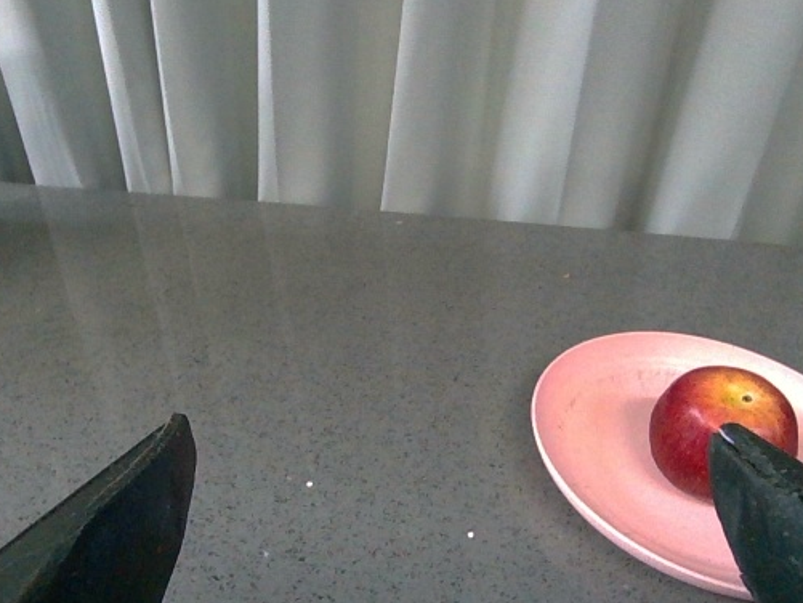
Q1. How far laterally do the gripper fingers have to travel to be aligned with the plate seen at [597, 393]? Roughly is fine. Reply in plain English.
A1. It's 15 cm to the right.

Q2. How far forward must the end effector still travel before its fingertips come level with the plate? Roughly is fine. Reply in plain English.
A2. 30 cm.

Q3. In 3D, how far are the fingertips from the apple? Roughly is fine. Reply in plain English.
A3. Around 33 cm, I'd say.

